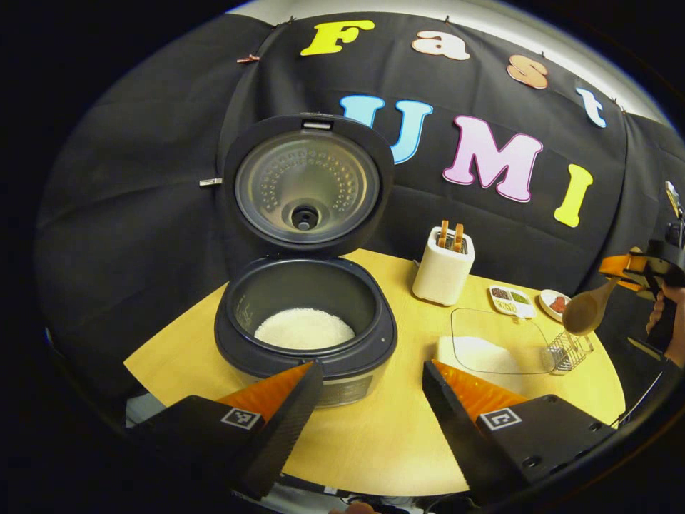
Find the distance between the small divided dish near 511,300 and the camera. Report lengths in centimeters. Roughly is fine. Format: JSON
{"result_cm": 54}
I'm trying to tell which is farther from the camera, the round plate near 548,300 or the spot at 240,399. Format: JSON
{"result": "round plate near 548,300"}
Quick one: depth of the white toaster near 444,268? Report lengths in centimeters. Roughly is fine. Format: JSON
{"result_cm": 49}
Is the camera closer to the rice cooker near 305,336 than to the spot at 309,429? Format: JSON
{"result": false}
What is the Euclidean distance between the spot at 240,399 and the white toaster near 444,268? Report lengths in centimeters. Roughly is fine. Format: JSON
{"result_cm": 50}
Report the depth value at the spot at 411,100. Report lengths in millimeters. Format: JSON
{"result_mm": 588}
